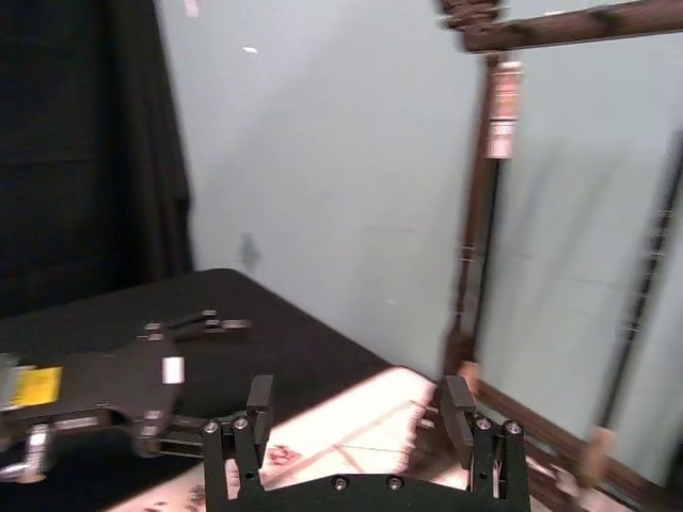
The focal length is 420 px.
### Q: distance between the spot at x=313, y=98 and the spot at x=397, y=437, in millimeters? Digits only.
450

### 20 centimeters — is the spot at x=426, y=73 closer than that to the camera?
nope

